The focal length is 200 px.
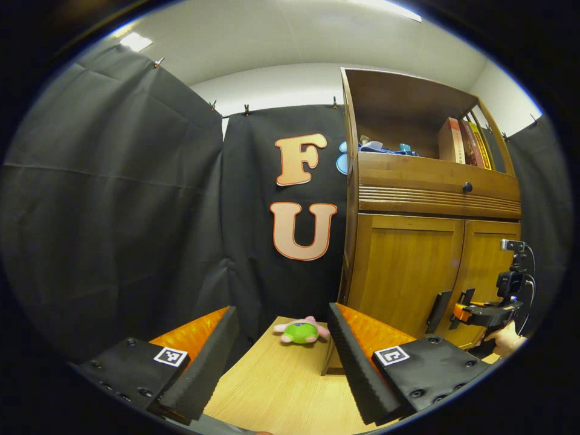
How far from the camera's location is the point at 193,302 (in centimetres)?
79.3

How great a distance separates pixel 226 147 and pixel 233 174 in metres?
0.234

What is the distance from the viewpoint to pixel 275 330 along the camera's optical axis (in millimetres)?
768

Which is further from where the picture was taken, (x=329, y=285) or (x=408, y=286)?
(x=329, y=285)

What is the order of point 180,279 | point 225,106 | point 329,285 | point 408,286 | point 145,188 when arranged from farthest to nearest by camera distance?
point 225,106
point 329,285
point 180,279
point 145,188
point 408,286

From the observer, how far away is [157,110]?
0.589 metres

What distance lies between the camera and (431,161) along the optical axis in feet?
1.183

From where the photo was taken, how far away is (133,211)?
52.9cm

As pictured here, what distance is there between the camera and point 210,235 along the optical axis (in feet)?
3.180

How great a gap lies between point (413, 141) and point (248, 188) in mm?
936

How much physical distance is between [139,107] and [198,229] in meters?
0.745

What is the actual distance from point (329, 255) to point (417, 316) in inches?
23.57

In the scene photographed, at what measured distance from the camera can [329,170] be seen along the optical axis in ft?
3.127

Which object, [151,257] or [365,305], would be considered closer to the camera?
[365,305]

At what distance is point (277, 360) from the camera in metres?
0.557

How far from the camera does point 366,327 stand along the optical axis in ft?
0.341

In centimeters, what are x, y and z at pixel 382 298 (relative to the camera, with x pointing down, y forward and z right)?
(21.9, 39.2, 22.5)

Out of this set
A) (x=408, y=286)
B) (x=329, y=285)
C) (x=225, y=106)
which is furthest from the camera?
(x=225, y=106)

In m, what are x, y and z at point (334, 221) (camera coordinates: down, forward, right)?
(0.022, 0.931, 0.219)

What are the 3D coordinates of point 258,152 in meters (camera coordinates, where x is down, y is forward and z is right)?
(-0.440, 1.080, -0.182)

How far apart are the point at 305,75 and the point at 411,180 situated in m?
1.411

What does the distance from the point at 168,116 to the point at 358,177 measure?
890 millimetres
